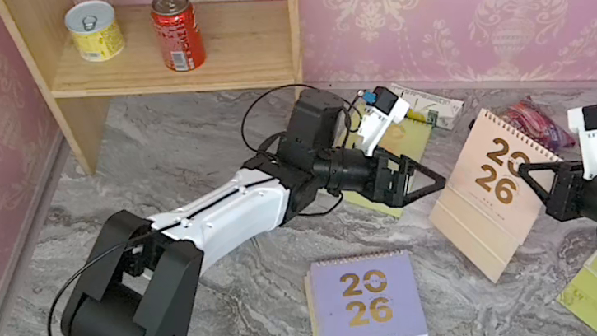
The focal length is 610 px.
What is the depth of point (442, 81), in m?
1.262
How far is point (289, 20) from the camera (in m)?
0.850
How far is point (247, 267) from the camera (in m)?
0.979
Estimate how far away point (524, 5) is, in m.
1.113
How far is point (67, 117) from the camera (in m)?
0.976
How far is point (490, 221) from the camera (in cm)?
88.8
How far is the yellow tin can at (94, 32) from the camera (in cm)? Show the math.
Opposite edges: (86, 0), (101, 63)
True size ≈ 10.3 cm
Size in pixels = sqrt((101 - 86)^2 + (63 - 0)^2) = 65 px
Distance from the camera = focal length * true size / size in pixels = 610 * 10.3 / 65 = 96.7 cm
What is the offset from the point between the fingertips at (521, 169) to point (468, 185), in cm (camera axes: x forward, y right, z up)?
6.3, -5.9, -2.7
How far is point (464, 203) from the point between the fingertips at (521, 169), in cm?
11.0
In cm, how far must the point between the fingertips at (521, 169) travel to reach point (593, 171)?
11.1
